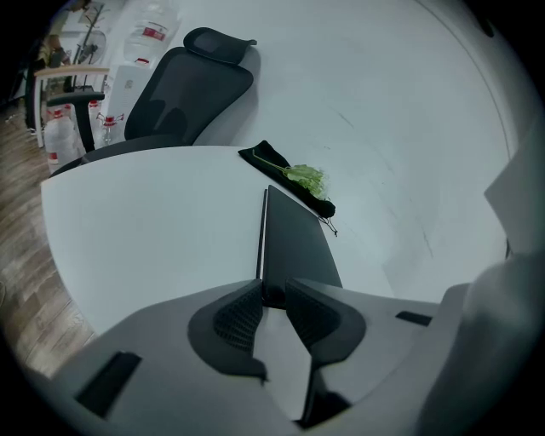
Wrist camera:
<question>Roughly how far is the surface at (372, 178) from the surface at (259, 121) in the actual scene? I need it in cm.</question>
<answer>52.7 centimetres</answer>
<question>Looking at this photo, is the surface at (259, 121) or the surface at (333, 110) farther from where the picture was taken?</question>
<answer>the surface at (259, 121)</answer>
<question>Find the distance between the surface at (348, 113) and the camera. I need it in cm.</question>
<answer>36.5 centimetres</answer>
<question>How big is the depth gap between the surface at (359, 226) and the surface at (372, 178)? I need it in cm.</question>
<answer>10.3 centimetres</answer>
